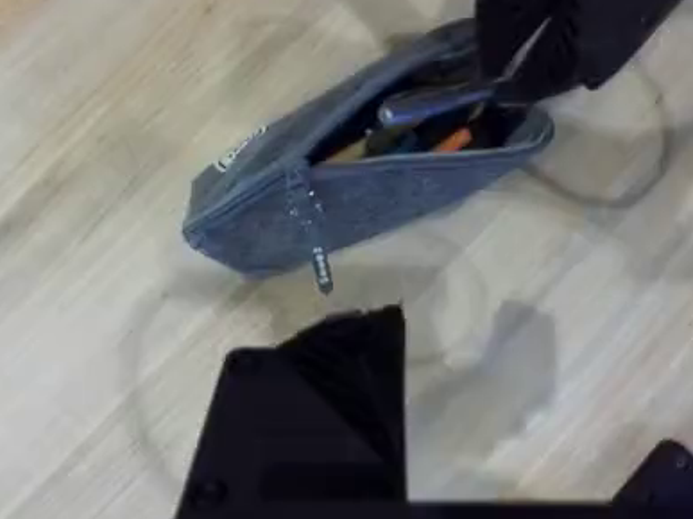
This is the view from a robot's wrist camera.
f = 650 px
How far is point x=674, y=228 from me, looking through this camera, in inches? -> 18.0 inches.
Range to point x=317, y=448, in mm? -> 116 millimetres.
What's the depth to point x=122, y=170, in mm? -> 442 millimetres.
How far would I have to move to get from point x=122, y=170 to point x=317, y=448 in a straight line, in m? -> 0.367 metres.
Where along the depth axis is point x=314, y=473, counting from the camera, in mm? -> 111 millimetres.
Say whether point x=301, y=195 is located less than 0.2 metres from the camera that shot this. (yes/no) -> No.
